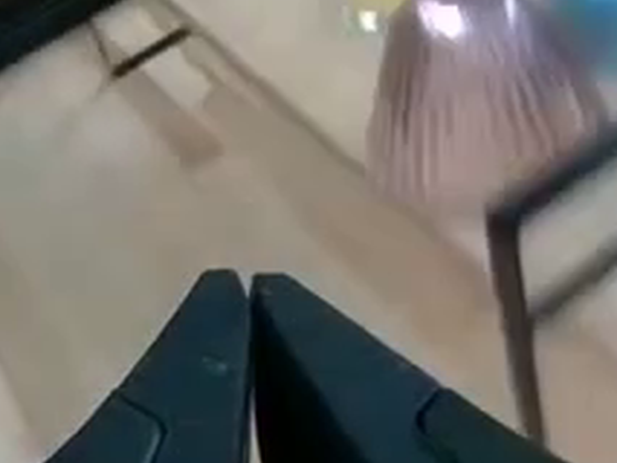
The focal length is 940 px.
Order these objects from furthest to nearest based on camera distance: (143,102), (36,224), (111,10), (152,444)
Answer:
(111,10), (143,102), (36,224), (152,444)

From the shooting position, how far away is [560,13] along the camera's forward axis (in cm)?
27.7

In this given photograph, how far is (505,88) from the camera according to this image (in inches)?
10.59

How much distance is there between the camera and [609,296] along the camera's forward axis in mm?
424

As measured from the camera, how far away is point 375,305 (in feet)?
1.472

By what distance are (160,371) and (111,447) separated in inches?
0.52

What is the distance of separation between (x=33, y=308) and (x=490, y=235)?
323 millimetres

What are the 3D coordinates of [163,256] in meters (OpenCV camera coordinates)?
(-0.078, 0.013, 0.499)

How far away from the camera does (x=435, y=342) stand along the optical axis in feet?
1.407

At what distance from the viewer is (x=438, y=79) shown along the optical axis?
26.7cm

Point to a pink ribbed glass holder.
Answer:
[464,24]

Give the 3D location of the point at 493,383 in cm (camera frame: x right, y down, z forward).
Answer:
(7.4, 6.2, 41.0)

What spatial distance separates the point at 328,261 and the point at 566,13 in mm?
219

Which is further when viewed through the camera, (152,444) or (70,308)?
(70,308)

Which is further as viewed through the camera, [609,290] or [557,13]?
[609,290]

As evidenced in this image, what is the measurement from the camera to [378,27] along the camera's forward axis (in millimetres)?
344

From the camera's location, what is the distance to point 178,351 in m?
0.083

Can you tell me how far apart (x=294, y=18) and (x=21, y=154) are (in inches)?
11.43
